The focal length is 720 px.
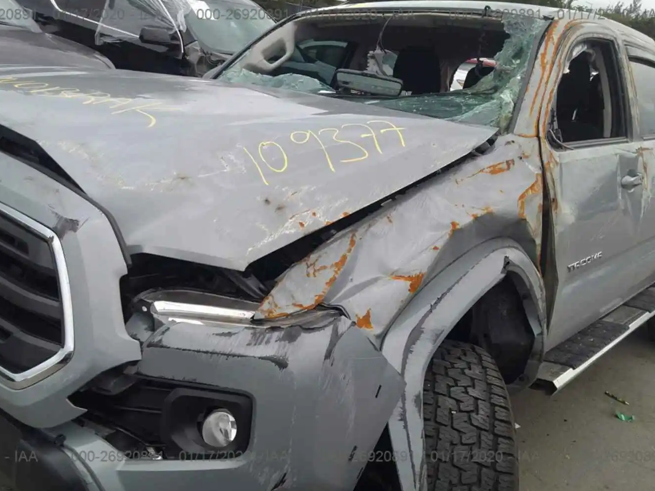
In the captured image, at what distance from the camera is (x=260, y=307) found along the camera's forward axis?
5.39 ft

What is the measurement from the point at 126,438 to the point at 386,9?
2.51m

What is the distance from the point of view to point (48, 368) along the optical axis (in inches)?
61.4

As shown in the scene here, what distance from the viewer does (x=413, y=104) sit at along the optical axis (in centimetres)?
281

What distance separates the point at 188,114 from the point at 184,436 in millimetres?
987

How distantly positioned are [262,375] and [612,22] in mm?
2713

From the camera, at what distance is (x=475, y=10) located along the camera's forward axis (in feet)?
10.2

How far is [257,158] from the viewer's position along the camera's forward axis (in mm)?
1914

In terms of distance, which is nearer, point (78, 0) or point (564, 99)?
point (564, 99)

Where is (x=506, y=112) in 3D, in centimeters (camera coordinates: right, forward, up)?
(62, 253, 46)

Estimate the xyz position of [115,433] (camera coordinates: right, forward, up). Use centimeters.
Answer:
(-48, 162, -43)

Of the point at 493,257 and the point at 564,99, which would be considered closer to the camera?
the point at 493,257

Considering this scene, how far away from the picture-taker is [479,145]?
2.28 metres

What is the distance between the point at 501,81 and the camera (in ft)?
8.89

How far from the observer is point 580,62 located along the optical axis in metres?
3.09

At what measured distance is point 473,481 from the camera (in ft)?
6.07

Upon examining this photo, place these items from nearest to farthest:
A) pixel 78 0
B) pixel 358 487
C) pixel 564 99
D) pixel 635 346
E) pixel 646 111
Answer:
pixel 358 487 < pixel 564 99 < pixel 646 111 < pixel 635 346 < pixel 78 0

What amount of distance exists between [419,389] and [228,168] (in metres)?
0.73

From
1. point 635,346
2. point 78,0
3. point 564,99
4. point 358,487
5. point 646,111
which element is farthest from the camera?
point 78,0

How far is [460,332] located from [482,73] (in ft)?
4.60

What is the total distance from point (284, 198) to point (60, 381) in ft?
2.22

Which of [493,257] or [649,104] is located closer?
[493,257]

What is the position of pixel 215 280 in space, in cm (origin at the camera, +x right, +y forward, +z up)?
(-27, 176, -9)
